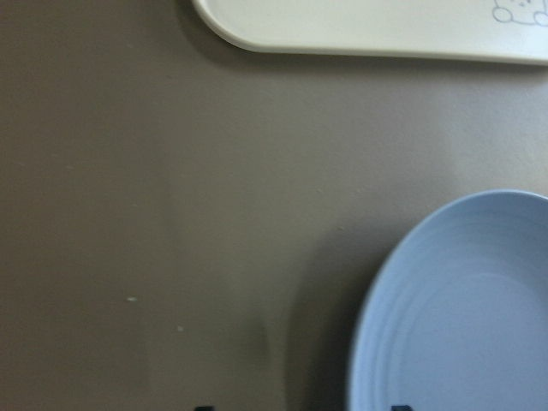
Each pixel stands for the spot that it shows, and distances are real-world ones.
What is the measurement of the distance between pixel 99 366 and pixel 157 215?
0.233ft

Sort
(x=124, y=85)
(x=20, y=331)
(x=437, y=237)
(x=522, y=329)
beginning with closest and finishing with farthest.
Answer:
(x=20, y=331), (x=124, y=85), (x=437, y=237), (x=522, y=329)

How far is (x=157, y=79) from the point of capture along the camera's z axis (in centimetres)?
20.3

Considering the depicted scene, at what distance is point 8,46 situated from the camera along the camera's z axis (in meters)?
0.184

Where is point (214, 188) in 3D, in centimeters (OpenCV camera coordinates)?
(-3.1, -1.0, 20.3)

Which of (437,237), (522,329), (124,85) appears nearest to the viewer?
(124,85)

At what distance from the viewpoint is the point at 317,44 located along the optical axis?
229 millimetres

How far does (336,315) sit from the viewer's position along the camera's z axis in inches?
8.32

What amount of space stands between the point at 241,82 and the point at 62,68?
0.087 m

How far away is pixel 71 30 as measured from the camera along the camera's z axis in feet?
0.636

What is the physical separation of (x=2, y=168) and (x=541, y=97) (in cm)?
34.1

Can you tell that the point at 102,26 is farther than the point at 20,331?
Yes

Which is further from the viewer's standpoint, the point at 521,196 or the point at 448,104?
the point at 448,104

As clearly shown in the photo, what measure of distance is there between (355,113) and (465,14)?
122mm

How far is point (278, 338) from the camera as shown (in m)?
0.200

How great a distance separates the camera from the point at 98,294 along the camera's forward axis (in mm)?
178

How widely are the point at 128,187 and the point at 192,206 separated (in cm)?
3.1

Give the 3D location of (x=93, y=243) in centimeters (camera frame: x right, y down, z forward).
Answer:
(-8.2, 1.6, 18.1)

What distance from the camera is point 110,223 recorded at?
0.185 m

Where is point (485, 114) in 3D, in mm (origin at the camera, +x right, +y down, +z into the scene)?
(142, -63, 269)

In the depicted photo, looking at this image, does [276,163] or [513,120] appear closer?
[276,163]

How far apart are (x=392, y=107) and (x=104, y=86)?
165 millimetres

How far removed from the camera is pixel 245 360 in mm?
193
